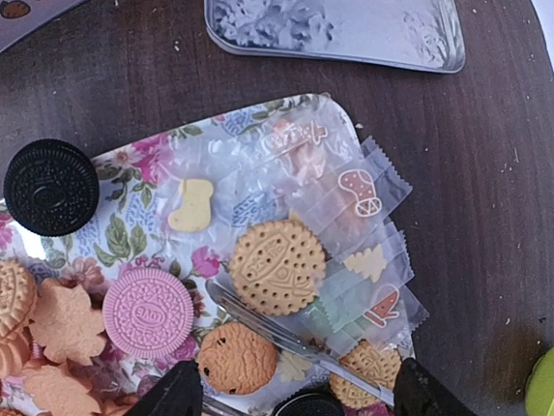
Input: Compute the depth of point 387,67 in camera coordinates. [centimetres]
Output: 19.1 centimetres
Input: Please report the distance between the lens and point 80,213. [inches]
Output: 5.1 inches
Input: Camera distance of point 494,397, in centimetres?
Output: 23.6 centimetres
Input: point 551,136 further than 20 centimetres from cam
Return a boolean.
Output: True
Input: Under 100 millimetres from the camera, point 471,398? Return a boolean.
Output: False
